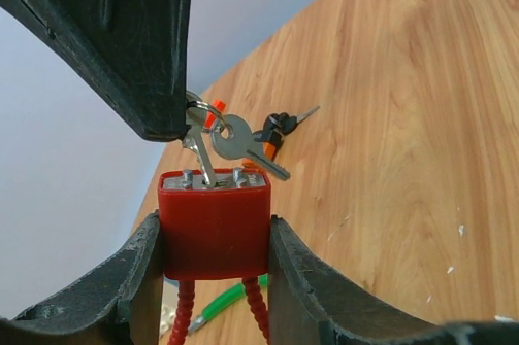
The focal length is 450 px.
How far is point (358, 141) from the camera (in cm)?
40.0
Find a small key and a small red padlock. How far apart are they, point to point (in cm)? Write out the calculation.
Small key: at (237, 145), depth: about 13.9 cm
Small red padlock: at (213, 217), depth: about 12.9 cm
Difference in the image plane: about 2.3 cm
Depth difference = 13.9 - 12.9 = 1.0 cm
Total distance = sqrt(difference in the image plane^2 + depth difference^2) = sqrt(2.3^2 + 1.0^2) = 2.5 cm
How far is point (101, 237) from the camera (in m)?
0.753
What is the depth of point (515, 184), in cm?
25.8
